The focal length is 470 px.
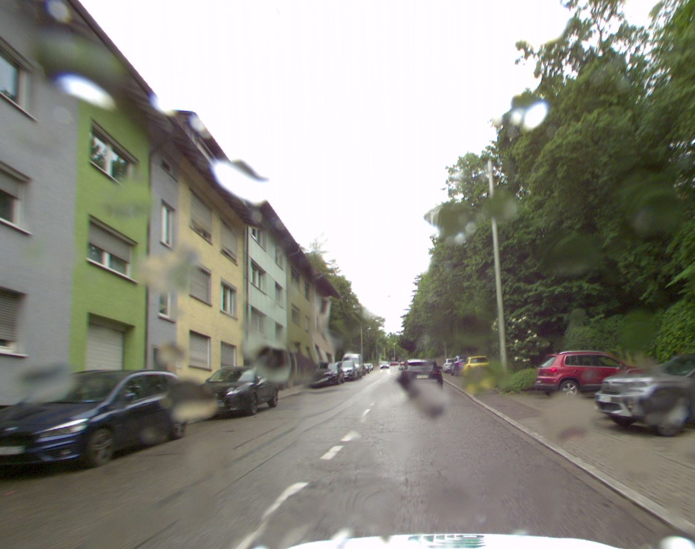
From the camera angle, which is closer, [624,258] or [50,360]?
[50,360]

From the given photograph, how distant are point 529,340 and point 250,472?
51.6 feet

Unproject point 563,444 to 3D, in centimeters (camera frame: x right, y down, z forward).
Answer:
(367, 282, 722)

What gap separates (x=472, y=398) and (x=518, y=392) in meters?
1.97

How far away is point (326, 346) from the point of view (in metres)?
48.1

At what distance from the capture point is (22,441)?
314 inches

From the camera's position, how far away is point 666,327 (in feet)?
53.4

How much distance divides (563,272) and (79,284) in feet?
54.8

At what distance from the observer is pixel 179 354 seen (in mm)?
18671

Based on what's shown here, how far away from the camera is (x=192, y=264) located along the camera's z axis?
20.9 meters

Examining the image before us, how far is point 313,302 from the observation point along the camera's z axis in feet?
142

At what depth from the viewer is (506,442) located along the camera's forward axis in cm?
803

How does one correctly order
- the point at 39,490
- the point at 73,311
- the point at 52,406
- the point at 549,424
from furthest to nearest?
the point at 73,311
the point at 549,424
the point at 52,406
the point at 39,490

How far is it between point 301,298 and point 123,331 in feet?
75.3

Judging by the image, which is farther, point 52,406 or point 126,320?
point 126,320

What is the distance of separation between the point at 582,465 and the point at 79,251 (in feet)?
43.4

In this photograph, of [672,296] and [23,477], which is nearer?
[23,477]

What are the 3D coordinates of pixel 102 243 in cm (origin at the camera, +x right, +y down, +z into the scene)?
(-674, -69, 1544)

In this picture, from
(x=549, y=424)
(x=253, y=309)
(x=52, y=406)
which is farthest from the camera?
(x=253, y=309)

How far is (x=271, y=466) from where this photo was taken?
715 cm

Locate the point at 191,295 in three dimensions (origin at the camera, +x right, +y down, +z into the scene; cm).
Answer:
(-585, 98, 2019)

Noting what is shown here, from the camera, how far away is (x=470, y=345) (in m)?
50.2

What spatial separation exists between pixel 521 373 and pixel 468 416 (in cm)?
764
